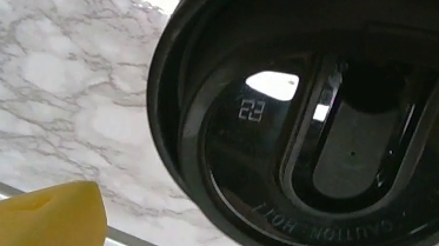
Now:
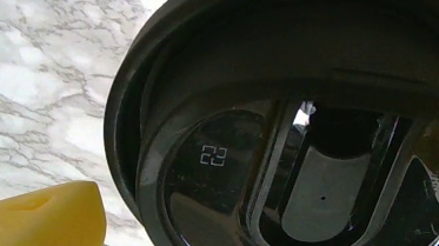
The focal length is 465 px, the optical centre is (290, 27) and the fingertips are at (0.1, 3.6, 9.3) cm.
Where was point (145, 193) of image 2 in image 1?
[187, 145]
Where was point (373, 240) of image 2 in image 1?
[398, 198]
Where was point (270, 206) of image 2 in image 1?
[302, 161]
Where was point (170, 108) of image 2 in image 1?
[214, 62]
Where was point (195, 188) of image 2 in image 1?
[233, 143]
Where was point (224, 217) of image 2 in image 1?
[258, 171]
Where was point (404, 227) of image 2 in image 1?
[427, 186]
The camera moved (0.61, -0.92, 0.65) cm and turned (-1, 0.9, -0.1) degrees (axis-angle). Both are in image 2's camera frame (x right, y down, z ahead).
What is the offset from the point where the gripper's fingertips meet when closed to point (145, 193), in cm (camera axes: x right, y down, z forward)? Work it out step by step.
Match in image 1: (187, 145)
Lens distortion: small
With the camera's turn undone = (187, 145) rotated by (1, -0.9, 0.1) degrees = (180, 137)
Disparity in y = 137 - 193 = -56 px
Pixels from centre = 137 - 27 = 110 px
Depth = (focal length · move down - pixels from centre · move ahead) / disparity = (465 · (-0.92) - 110 · 0.65) / (-56) = (-427.8 - 71.5) / (-56) = -499.3 / (-56) = 8.9 cm
Right of the camera = (x - centre x) · depth / focal length = (145 - 290) · 8.9 / 465 = -2.8 cm
Down from the camera = (y - centre y) · depth / focal length = (193 - 27) · 8.9 / 465 = 3.2 cm
Offset = (right, down, depth) - fingertips = (-2.8, 3.2, 8.9) - (0.1, 3.6, 9.3) = (-2.9, -0.4, -0.4) cm
Would closing now pinch that exact spot? maybe
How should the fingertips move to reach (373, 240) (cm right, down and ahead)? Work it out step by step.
Match in image 1: (398, 198)
Lens distortion: small
With the camera's turn undone = (398, 198) rotated by (1, -0.9, 0.1) degrees = (389, 188)
Disparity in y = 188 - 240 = -52 px
Pixels from centre = 188 - 27 = 161 px
Depth = (focal length · move down - pixels from centre · move ahead) / disparity = (465 · (-0.92) - 161 · 0.65) / (-52) = (-427.8 - 104.65) / (-52) = -532.45 / (-52) = 10.2 cm
Right of the camera = (x - centre x) · depth / focal length = (373 - 290) · 10.2 / 465 = 1.8 cm
Down from the camera = (y - centre y) · depth / focal length = (240 - 27) · 10.2 / 465 = 4.7 cm
Offset = (right, down, depth) - fingertips = (1.8, 4.7, 10.2) - (0.1, 3.6, 9.3) = (1.7, 1.1, 0.9) cm
Would closing now pinch that exact spot? maybe
